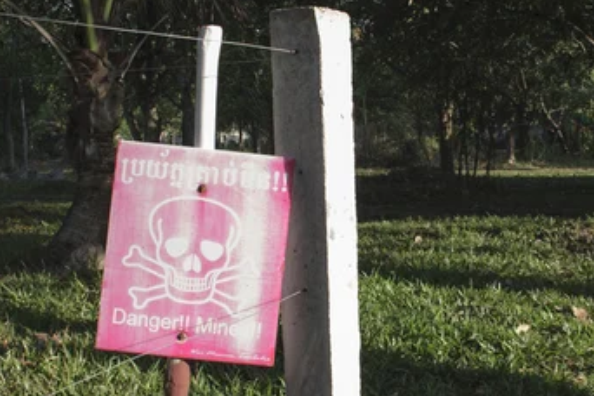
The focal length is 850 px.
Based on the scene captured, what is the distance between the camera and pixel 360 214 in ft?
46.2

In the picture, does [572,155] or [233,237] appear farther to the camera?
[572,155]

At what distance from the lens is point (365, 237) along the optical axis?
9672mm

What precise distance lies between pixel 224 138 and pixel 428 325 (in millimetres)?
31544

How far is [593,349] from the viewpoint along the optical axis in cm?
493

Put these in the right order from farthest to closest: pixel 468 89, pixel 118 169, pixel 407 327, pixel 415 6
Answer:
pixel 468 89 > pixel 415 6 > pixel 407 327 > pixel 118 169

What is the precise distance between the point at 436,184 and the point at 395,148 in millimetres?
12208

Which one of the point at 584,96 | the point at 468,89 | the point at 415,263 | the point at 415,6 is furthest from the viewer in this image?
the point at 584,96

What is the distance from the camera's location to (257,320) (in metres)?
2.06

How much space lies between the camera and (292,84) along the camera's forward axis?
228 centimetres

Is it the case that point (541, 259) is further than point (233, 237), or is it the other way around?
point (541, 259)

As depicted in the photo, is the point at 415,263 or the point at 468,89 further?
the point at 468,89

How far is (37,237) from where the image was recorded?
10702mm

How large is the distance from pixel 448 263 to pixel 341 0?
5493mm

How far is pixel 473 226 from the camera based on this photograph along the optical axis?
10.3 m

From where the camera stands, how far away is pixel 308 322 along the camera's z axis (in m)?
2.30

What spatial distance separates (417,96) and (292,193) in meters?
17.0

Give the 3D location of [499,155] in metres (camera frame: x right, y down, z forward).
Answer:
(7.34, -1.55, 30.40)

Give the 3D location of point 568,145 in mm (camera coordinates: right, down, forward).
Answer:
(10593, -2071, 32497)

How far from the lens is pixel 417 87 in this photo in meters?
15.9

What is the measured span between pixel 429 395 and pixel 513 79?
478 inches

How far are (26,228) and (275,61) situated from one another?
405 inches

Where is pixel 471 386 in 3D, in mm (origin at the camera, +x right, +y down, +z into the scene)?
(917, 990, 4391)
